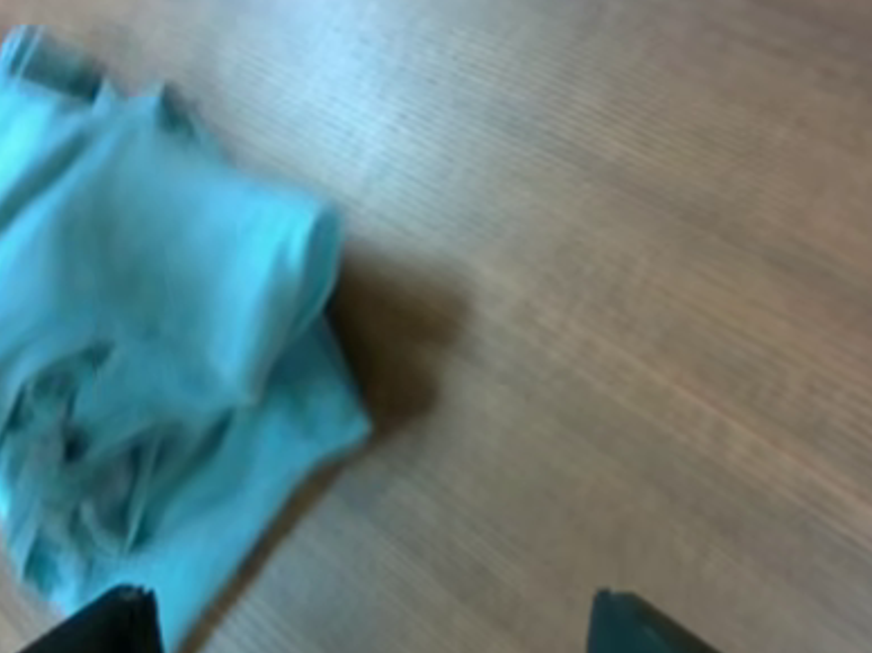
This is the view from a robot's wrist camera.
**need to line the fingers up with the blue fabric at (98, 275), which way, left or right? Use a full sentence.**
Aligning the TCP with the blue fabric at (98, 275) requires a shift to the left.

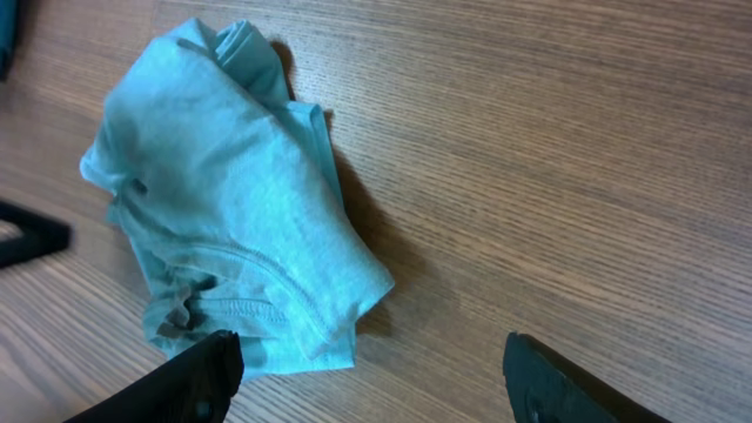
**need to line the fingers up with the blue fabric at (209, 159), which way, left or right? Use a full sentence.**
Aligning the TCP with the blue fabric at (209, 159) requires a shift to the left.

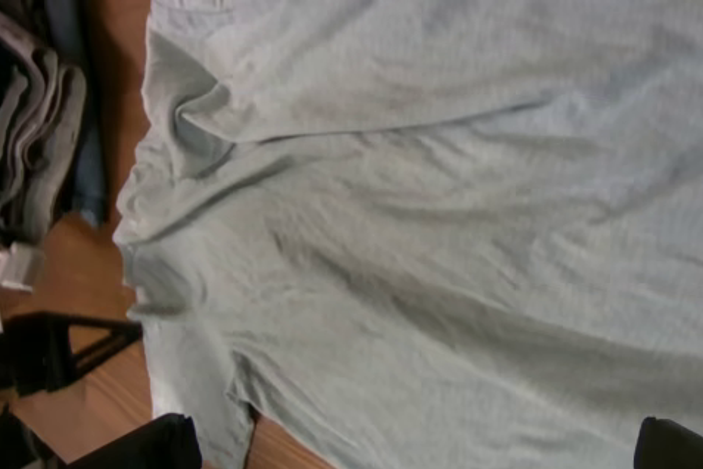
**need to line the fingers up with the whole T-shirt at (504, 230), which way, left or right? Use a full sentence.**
Aligning the TCP with the whole T-shirt at (504, 230) requires a shift to the right.

